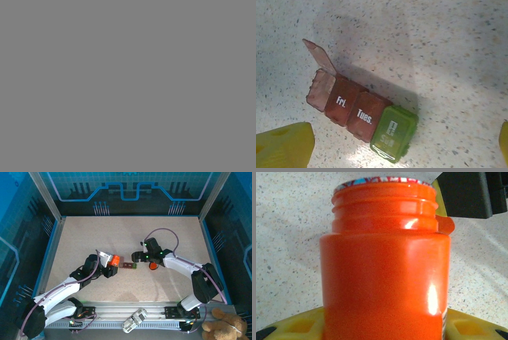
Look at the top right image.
(1) Say how far the tool tip is from the containers @ <362, 118>. A rough figure will do.
Solution: 4 in
